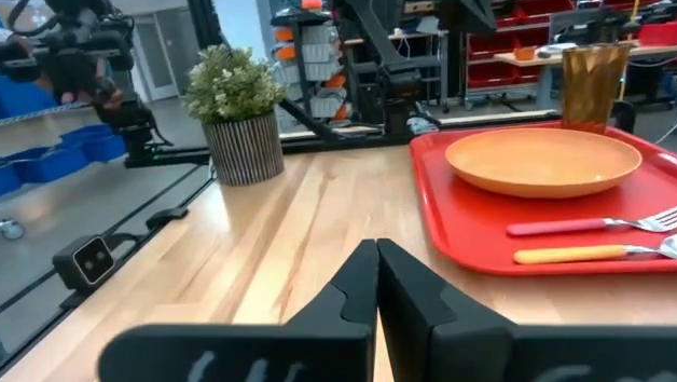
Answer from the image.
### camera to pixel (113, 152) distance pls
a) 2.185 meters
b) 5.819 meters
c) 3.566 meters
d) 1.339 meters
c

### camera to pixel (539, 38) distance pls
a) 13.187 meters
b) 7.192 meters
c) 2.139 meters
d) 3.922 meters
d

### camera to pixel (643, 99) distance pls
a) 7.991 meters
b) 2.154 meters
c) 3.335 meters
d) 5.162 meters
c

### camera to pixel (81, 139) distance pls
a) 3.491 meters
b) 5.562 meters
a

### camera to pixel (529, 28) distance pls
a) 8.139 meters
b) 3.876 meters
b

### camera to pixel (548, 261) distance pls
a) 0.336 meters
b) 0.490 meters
a

